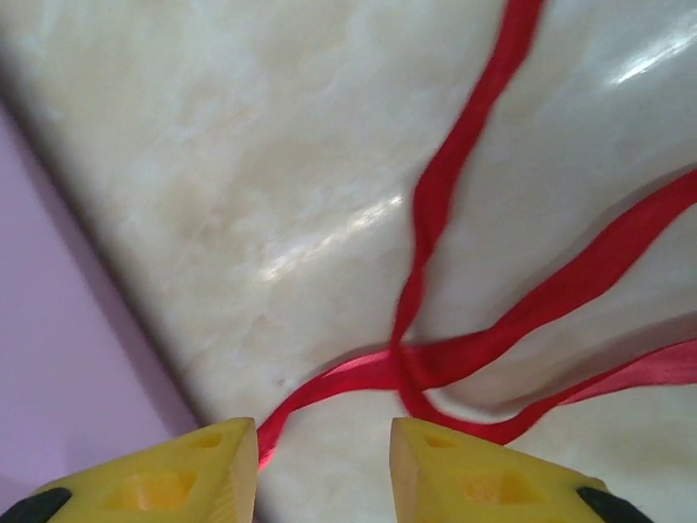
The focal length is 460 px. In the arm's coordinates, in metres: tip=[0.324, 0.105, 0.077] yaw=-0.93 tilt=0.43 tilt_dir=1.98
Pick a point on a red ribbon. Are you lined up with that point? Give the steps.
Red ribbon: pixel (413, 369)
Going straight down, the gripper lands at: (408, 305)
Gap right in the picture ~ 0.003 m
Gap up in the picture ~ -0.022 m
Picture right, in the arm's axes = (cos(yaw), sin(yaw)) = (cos(-0.93), sin(-0.93)) = (0.598, -0.802)
Picture up, in the arm's axes = (-sin(yaw), cos(yaw)) = (0.802, 0.598)
Move = gap right * picture right + gap up * picture up = 0.003 * (0.598, -0.802) + (-0.022) * (0.802, 0.598) = (-0.016, -0.016) m
New position = tip + move = (0.324, 0.105) + (-0.016, -0.016) = (0.308, 0.089) m
Length of the move = sqrt((-0.016)**2 + (-0.016)**2) = 0.023 m
Lined up (within 0.02 m)? 0.023 >= 0.02, so no
